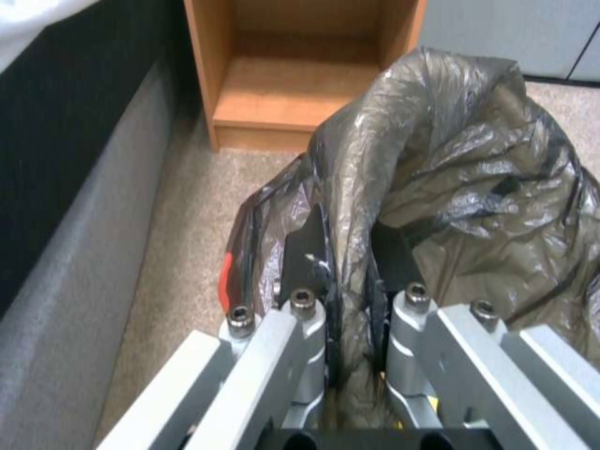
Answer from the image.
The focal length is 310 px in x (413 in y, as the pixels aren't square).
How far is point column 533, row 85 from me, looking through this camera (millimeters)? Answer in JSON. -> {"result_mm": 856}
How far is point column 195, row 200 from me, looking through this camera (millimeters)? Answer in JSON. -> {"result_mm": 609}
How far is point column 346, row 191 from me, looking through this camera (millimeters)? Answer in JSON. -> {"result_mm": 129}
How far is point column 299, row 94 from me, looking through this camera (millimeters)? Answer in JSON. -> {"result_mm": 679}
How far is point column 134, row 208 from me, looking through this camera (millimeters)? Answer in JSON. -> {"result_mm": 500}
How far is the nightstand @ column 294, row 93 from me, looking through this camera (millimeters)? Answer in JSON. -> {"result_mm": 681}
